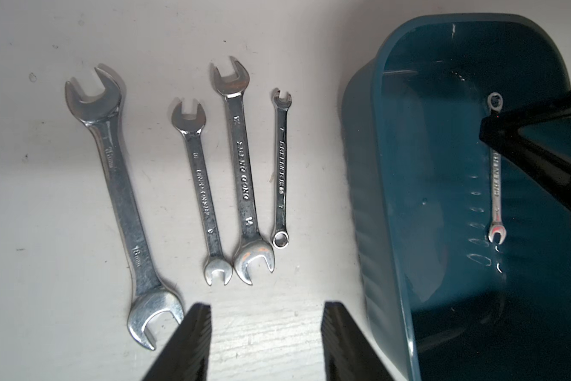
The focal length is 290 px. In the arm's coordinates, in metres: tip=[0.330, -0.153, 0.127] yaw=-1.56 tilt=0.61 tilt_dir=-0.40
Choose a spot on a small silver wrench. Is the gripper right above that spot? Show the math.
Small silver wrench: at (494, 184)
Spot straight below the gripper: (227, 241)
Error right in the picture ≈ 0.235 m
Error up in the picture ≈ 0.036 m
Picture right, in the arm's axes = (cos(yaw), sin(yaw)) = (cos(-1.56), sin(-1.56)) = (0.011, -1.000)
Picture up, in the arm's axes = (-sin(yaw), cos(yaw)) = (1.000, 0.011)
Move = error right · picture right + error up · picture up = 0.235 · (0.011, -1.000) + 0.036 · (1.000, 0.011) = (0.039, -0.235) m
Goal = tip + move = (0.330, -0.153) + (0.039, -0.235) = (0.369, -0.388) m
Distance to move = √(0.039² + (-0.235)²) = 0.238 m
Lined up (within 0.02 m)? 0.238 ≥ 0.02, so no
